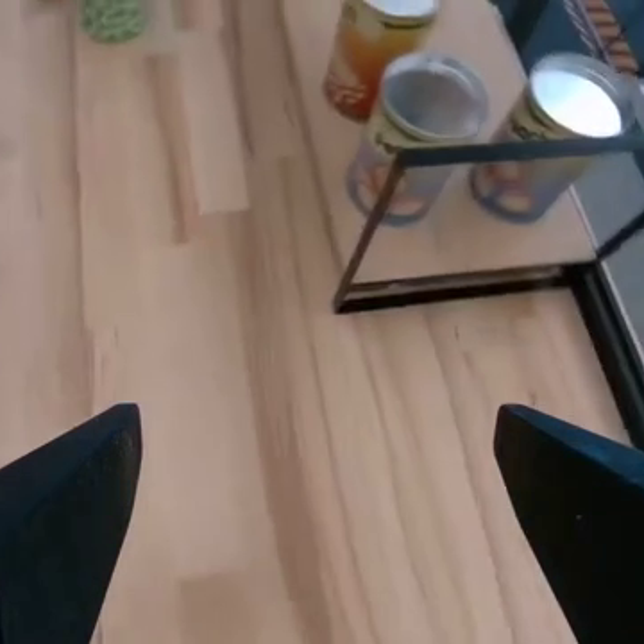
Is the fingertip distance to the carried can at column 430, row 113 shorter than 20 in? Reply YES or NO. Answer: YES
